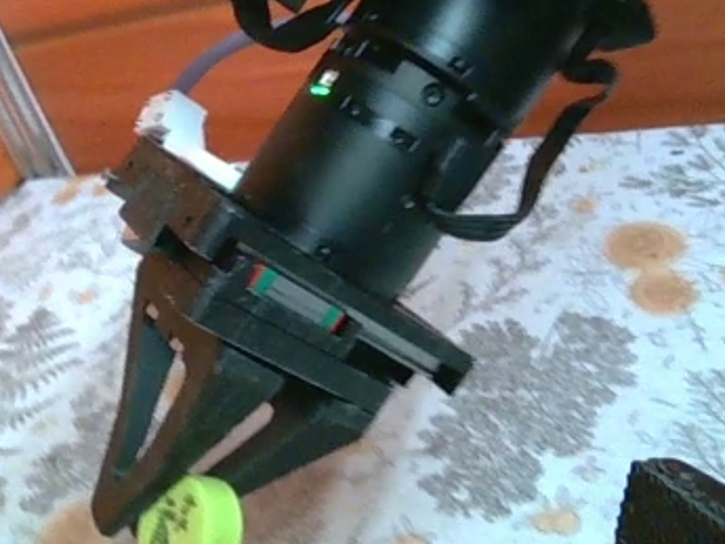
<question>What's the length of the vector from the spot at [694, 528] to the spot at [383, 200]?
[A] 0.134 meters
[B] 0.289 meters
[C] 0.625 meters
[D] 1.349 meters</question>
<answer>A</answer>
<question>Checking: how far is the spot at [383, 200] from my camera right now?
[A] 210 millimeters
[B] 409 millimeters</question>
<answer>A</answer>
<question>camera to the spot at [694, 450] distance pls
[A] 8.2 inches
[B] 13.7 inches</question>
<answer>B</answer>
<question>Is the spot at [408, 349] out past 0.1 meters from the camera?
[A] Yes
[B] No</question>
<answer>A</answer>
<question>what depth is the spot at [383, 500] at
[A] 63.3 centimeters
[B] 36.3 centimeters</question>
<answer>B</answer>
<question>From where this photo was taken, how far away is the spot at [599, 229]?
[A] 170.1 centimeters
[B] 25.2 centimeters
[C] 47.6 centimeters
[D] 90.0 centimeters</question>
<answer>C</answer>
